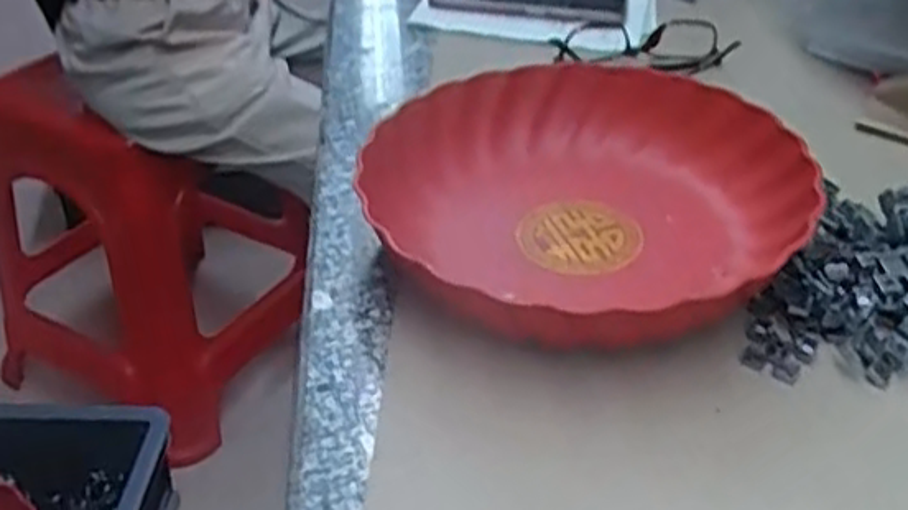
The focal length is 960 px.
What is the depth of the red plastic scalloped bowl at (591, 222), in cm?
53.7
